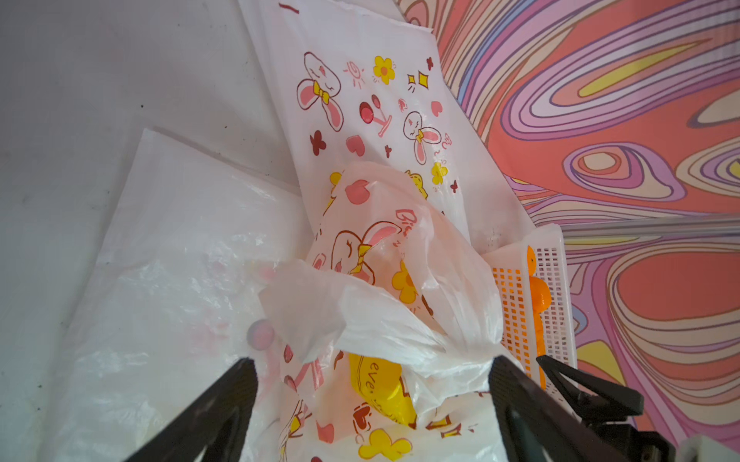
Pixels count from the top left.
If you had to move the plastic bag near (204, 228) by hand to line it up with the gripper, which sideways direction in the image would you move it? right
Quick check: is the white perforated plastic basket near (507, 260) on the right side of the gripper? Yes
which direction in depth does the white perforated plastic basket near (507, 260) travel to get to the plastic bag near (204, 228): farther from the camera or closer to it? closer
